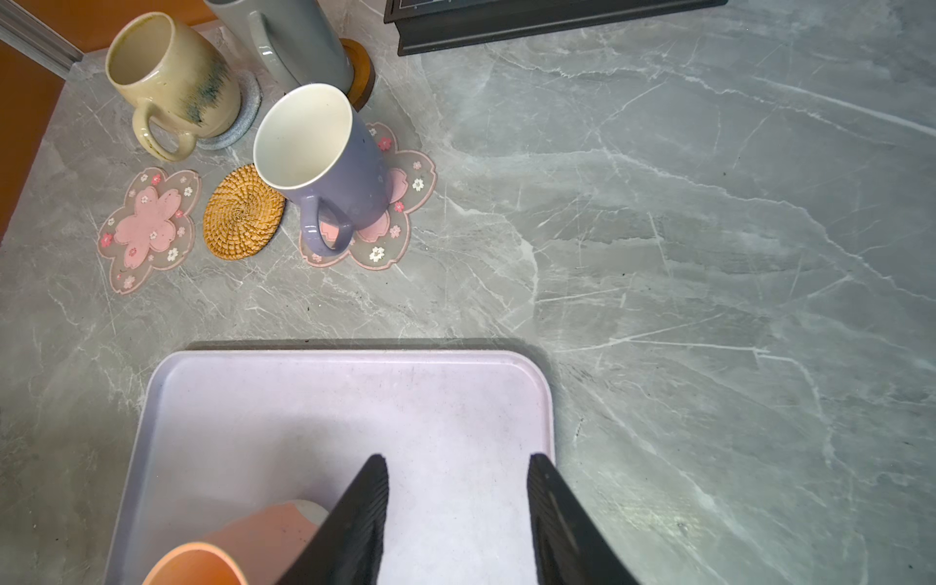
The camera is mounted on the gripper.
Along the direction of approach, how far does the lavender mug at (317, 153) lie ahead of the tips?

0.257 m

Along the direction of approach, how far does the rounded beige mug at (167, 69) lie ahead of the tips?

0.302 m

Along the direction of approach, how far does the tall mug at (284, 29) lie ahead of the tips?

0.280 m

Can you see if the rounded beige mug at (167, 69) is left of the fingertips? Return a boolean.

true

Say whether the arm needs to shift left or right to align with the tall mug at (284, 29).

left

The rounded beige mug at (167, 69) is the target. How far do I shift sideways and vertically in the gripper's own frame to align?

0.281 m left, then 0.120 m up

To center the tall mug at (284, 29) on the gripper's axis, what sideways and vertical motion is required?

0.152 m left, then 0.146 m up

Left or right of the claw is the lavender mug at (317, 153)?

left

